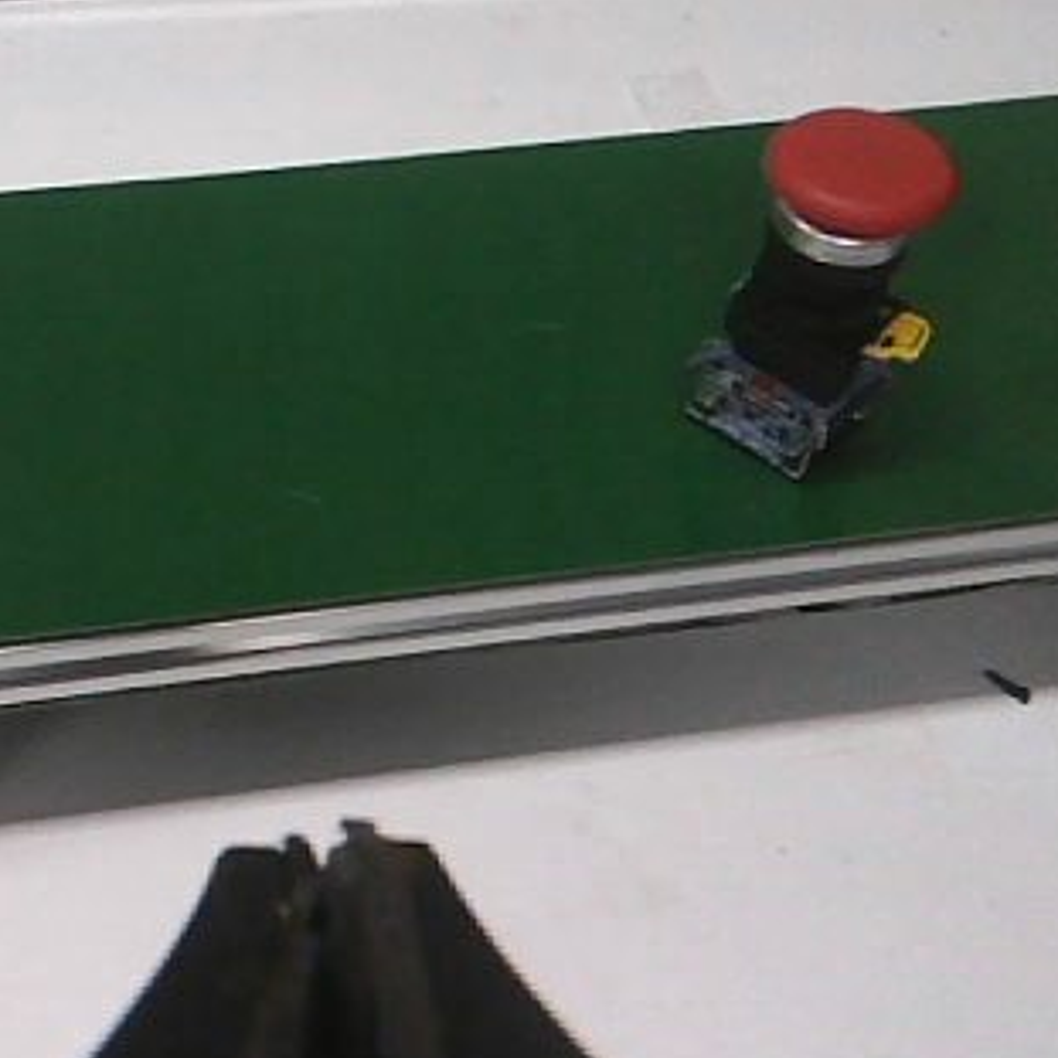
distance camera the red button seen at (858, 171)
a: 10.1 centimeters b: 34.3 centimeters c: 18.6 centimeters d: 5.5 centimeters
b
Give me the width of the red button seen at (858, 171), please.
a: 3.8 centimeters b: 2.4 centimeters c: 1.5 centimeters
a
